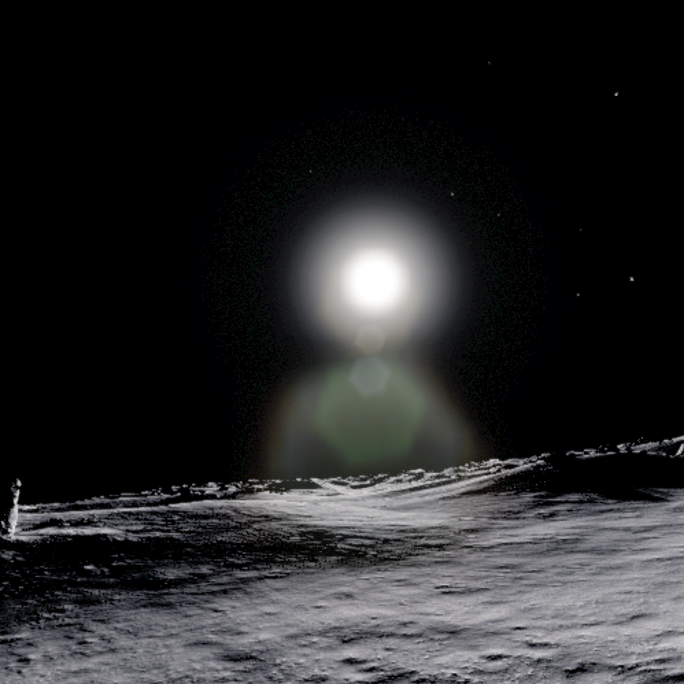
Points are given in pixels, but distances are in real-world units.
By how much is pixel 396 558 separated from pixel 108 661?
969 cm

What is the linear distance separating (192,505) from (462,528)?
62.4 feet

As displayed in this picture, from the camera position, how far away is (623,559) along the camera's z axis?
40.4ft

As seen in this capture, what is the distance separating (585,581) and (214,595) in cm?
1094

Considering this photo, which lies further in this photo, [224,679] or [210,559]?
[210,559]

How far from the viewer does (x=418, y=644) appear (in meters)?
8.51

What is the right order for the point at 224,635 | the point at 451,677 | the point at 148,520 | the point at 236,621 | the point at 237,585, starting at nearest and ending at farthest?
the point at 451,677 → the point at 224,635 → the point at 236,621 → the point at 237,585 → the point at 148,520

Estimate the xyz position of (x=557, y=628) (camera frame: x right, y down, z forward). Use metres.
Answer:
(4.28, 5.77, 8.18)

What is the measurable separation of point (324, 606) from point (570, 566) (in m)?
7.40

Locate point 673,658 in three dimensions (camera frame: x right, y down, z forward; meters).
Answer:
(5.13, 4.96, 6.23)

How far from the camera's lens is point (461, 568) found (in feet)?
45.1

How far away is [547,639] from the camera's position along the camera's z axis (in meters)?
7.77

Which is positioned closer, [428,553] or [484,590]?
[484,590]

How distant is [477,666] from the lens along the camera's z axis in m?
7.18

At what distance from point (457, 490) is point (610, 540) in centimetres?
2040

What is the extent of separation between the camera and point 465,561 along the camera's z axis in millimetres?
14521

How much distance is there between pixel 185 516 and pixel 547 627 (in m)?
23.5

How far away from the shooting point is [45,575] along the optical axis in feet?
56.6

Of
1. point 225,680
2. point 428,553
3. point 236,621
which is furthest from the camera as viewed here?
point 428,553

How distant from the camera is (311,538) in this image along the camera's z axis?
1987 centimetres

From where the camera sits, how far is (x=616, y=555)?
13.0 m

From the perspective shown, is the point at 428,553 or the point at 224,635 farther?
the point at 428,553

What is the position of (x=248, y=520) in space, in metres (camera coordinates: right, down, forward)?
(-5.14, 10.31, 24.66)
